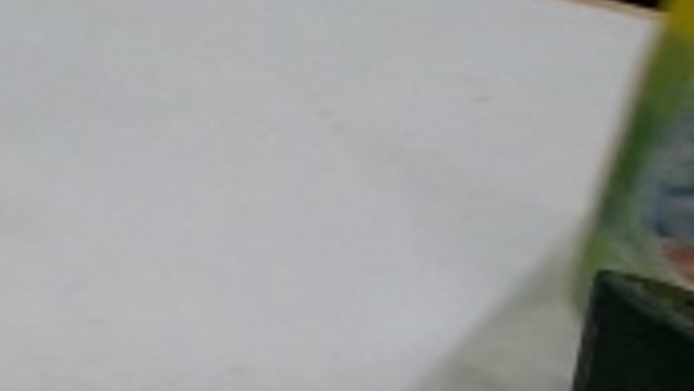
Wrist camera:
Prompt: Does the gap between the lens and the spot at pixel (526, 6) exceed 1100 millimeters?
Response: No.

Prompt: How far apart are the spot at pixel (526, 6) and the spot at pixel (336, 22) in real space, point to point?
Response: Looks like 10.2 centimeters.

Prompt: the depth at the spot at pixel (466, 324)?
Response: The spot at pixel (466, 324) sits about 30.1 centimeters away.

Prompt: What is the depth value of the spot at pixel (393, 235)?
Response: 33.8 centimeters from the camera.

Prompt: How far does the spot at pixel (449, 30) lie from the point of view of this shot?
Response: Looks like 48.5 centimeters.

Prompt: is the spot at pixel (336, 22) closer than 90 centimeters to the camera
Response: Yes.

